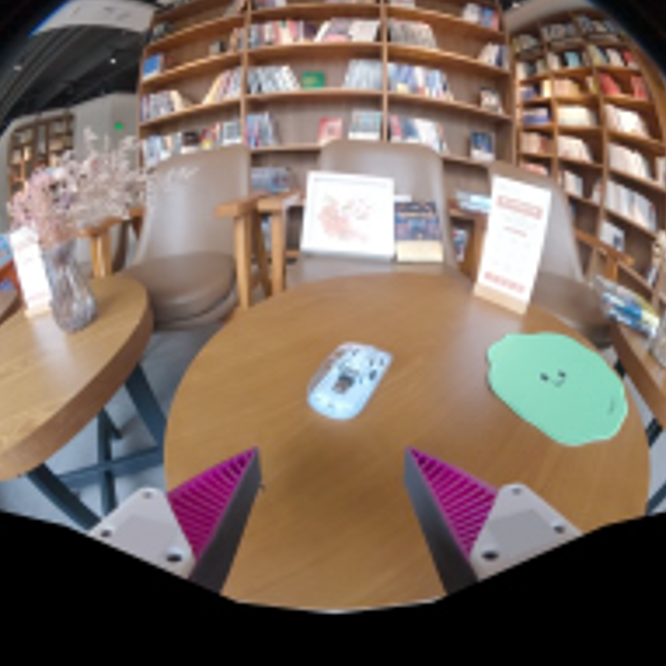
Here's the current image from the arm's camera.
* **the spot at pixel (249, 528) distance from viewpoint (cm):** 17.8
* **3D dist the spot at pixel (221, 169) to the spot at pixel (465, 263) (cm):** 105.4
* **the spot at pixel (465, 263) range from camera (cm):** 118.7
